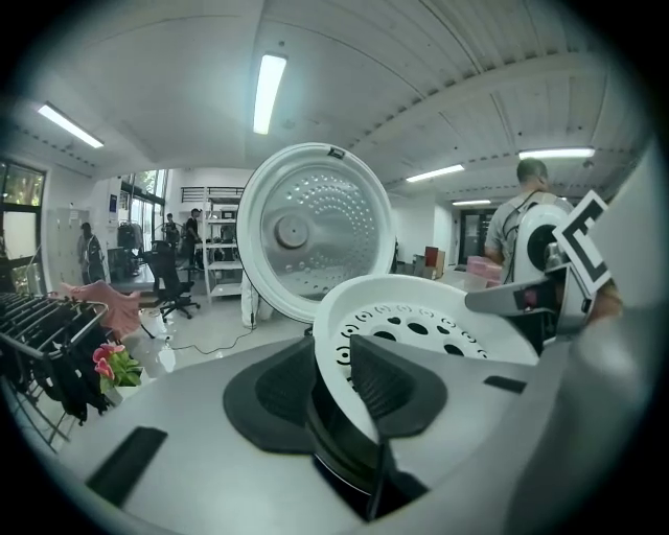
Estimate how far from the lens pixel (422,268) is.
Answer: 447 centimetres
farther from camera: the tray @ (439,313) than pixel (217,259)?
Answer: no
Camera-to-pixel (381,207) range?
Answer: 28 centimetres
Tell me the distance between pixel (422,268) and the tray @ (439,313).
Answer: 504 centimetres
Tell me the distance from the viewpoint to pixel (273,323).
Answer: 200 centimetres
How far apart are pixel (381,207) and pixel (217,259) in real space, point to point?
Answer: 345 centimetres
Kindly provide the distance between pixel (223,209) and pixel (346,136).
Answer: 251 centimetres
